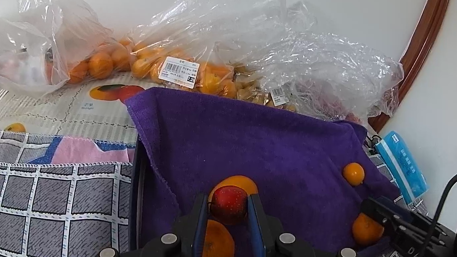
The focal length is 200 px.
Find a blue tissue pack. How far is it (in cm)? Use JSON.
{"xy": [393, 150], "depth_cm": 32.3}
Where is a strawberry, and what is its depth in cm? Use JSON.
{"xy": [229, 199], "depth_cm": 11.6}
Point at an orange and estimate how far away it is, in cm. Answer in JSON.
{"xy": [218, 249], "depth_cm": 11.6}
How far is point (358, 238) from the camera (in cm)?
18.1
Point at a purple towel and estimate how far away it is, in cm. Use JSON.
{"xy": [199, 139], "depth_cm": 21.9}
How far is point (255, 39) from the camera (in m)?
0.294
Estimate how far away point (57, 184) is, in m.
0.128
